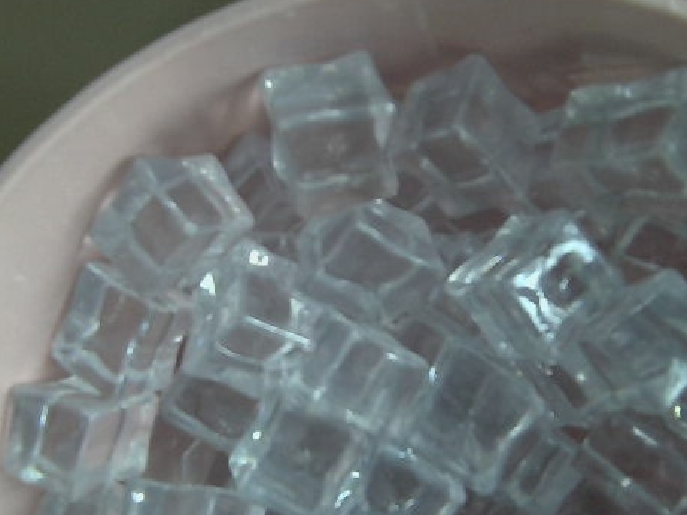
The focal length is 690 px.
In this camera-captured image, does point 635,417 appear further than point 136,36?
No

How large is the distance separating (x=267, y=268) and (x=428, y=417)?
0.047 meters

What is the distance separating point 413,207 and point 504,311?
0.029 metres

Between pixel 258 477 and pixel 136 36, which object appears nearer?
pixel 258 477

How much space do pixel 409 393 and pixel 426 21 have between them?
0.075 meters

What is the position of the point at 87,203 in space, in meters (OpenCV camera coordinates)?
(-0.051, -0.011, 0.136)

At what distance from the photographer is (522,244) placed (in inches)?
5.70

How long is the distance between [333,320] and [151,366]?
1.66 inches

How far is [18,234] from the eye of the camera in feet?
0.407

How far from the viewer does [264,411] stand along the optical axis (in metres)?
0.148

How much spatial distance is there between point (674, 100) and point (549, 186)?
0.028 meters

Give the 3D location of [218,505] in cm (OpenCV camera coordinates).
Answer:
(-2.7, 5.3, 14.7)

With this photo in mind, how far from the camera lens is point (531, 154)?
0.469ft

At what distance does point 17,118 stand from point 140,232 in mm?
99

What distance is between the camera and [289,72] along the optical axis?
131mm

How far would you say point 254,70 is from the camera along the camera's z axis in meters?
0.130

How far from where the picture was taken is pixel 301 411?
147 millimetres

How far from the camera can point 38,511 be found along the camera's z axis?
0.145m

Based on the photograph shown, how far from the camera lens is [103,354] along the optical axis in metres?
0.149

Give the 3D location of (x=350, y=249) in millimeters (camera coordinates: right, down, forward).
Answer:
(2, -2, 145)
